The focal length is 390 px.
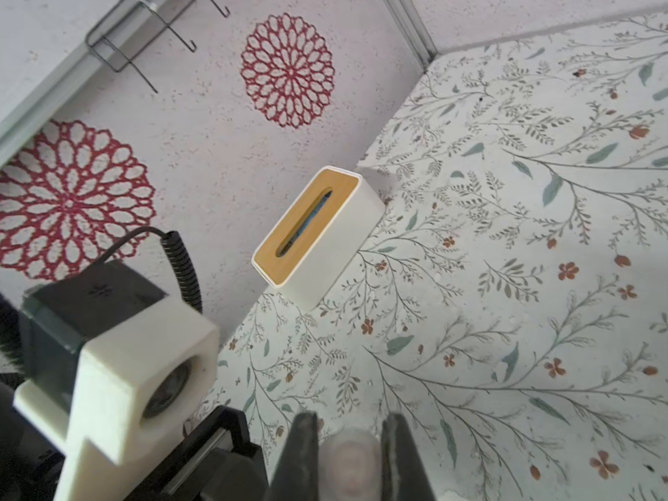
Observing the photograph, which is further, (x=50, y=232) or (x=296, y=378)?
(x=50, y=232)

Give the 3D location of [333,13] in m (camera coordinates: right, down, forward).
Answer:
(0.000, -0.392, 0.644)

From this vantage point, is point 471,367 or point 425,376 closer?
point 471,367

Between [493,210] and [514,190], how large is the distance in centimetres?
3.1

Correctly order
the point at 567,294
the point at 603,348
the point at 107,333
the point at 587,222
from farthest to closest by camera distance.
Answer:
the point at 587,222 > the point at 567,294 > the point at 603,348 > the point at 107,333

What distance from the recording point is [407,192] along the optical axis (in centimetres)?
52.1

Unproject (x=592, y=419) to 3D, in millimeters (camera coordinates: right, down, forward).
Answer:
(174, 104, 259)

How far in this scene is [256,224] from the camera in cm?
67.3

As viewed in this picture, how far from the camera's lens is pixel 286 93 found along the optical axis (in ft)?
2.10

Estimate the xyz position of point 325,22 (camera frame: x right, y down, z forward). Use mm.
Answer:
(-13, -375, 641)

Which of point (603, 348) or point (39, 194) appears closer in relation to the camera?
point (603, 348)

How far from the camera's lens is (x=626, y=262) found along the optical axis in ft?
0.96

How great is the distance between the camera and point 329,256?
0.50 metres

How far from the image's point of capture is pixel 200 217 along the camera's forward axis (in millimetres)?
623

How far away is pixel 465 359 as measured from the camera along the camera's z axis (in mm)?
339

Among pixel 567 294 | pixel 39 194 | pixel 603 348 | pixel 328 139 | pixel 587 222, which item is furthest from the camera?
pixel 328 139

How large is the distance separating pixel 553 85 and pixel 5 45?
66.0 cm

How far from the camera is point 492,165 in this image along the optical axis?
0.44m

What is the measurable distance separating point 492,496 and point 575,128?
339mm

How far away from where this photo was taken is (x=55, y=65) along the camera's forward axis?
1.582ft

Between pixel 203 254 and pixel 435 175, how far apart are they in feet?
1.27

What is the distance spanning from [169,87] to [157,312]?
1.739 feet

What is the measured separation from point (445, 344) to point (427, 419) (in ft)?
0.20
